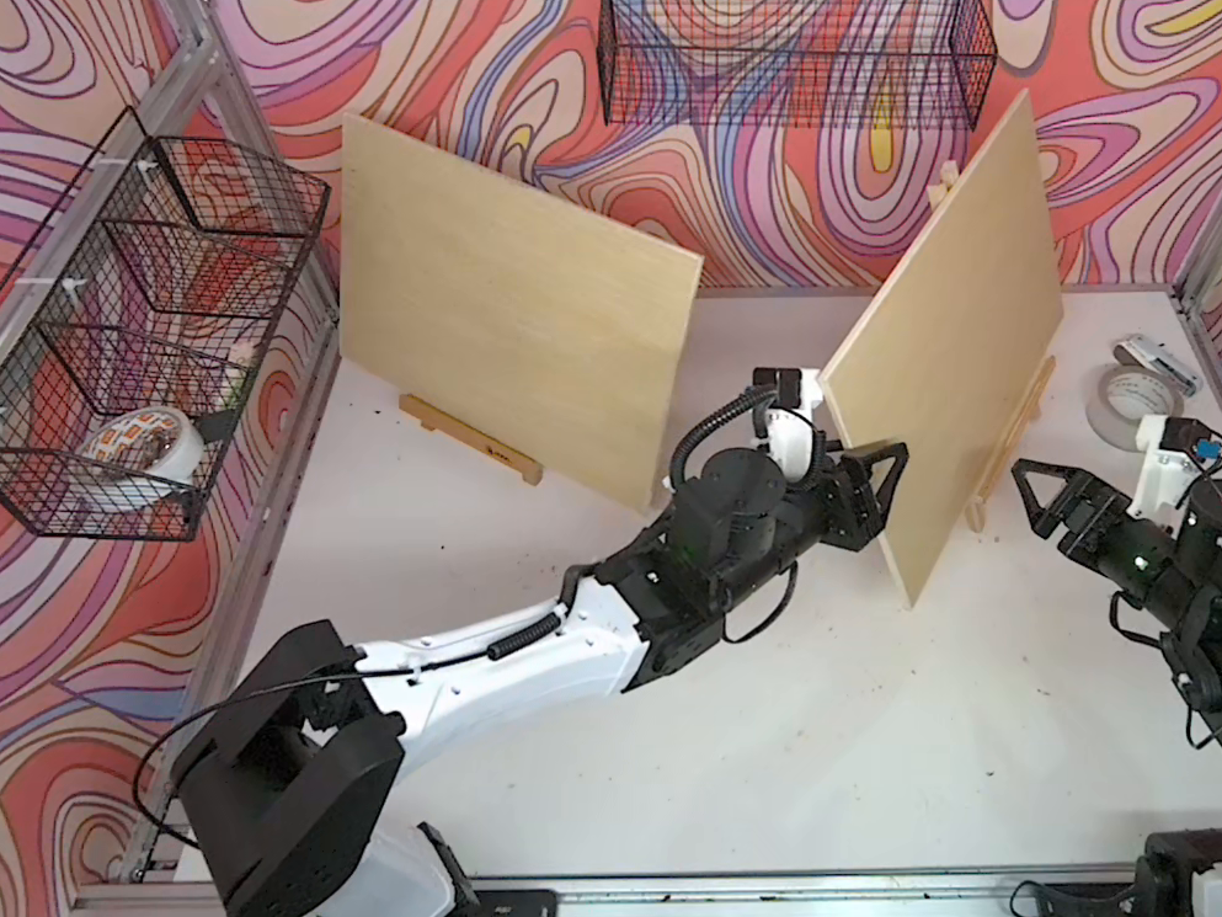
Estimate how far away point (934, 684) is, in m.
0.89
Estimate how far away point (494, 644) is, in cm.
50.1
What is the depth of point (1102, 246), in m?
1.22
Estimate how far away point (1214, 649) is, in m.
0.61
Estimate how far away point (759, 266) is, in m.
1.24
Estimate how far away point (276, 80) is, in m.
1.01
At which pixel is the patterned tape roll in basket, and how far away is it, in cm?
(169, 444), 72.7 cm
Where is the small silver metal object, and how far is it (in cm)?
(1153, 356), 112.2 cm
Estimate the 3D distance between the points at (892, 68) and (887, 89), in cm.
2.3
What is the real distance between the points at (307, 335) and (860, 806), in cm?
91.1
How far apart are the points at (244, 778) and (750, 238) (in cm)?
88.8
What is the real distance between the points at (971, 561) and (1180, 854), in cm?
36.5
